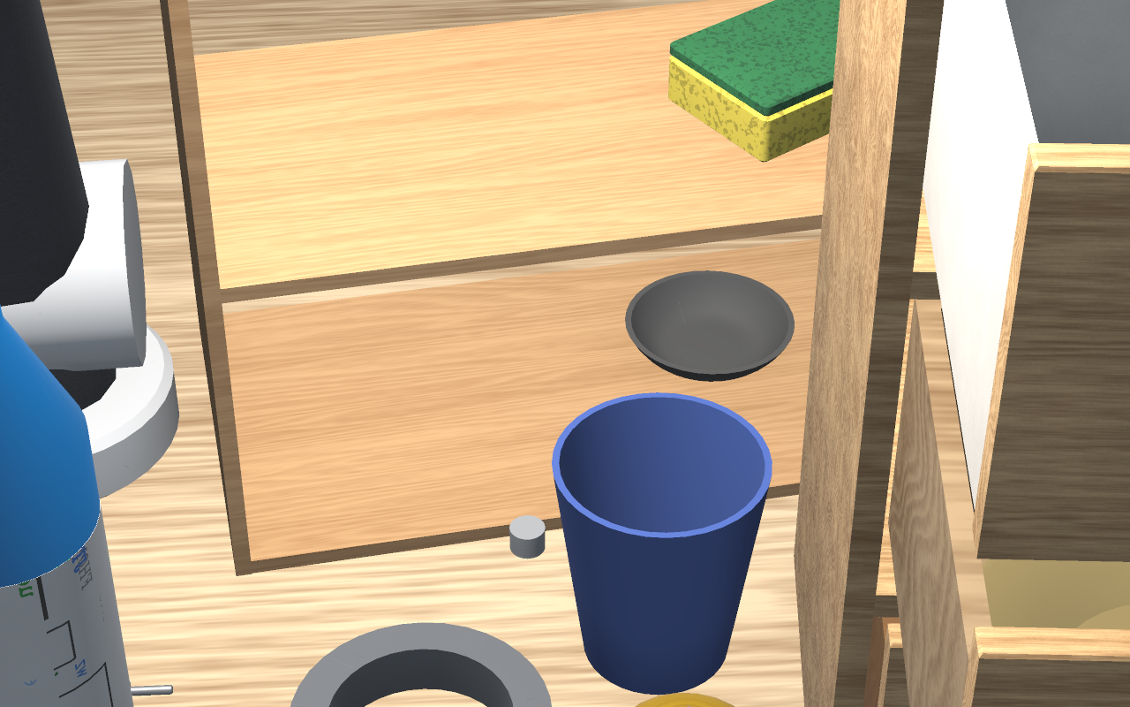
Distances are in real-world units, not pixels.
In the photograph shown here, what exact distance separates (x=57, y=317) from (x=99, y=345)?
0.024m

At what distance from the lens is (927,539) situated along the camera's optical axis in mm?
748

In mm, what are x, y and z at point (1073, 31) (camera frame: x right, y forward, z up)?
(161, 742, 102)

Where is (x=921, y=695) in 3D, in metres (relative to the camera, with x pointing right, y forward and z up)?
(0.115, 0.756, -0.110)

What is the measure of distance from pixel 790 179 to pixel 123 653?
347 mm

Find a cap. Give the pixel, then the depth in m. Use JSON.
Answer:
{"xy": [527, 536], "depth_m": 1.054}

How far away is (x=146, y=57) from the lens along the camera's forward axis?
140.0cm

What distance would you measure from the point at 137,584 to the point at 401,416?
156 mm

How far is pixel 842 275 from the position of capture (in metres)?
0.856

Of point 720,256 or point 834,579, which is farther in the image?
point 720,256

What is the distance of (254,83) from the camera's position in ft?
3.535

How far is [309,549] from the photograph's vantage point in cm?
105.5

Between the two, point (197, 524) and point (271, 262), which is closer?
point (271, 262)

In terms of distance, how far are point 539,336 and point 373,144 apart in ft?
0.581

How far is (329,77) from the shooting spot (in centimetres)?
108.2

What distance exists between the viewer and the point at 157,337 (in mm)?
1133

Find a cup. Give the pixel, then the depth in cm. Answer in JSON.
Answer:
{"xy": [659, 581], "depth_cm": 94.0}

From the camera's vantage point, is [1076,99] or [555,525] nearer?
[1076,99]

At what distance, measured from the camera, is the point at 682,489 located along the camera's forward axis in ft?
3.314
